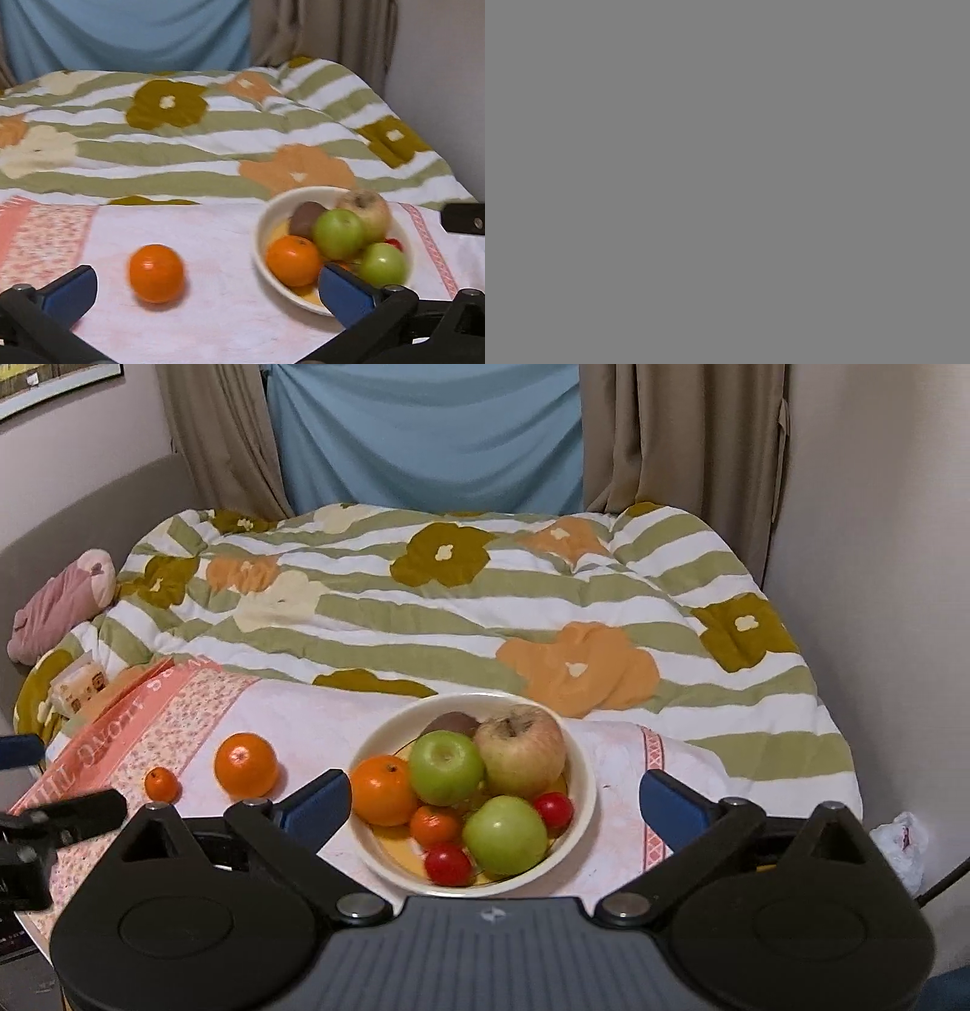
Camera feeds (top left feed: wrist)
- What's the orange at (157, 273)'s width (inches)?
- 2.4 inches
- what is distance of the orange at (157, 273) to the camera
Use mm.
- 343 millimetres
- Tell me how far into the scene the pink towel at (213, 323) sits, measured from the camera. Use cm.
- 34.3 centimetres
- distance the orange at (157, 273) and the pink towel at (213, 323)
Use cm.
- 7.7 centimetres
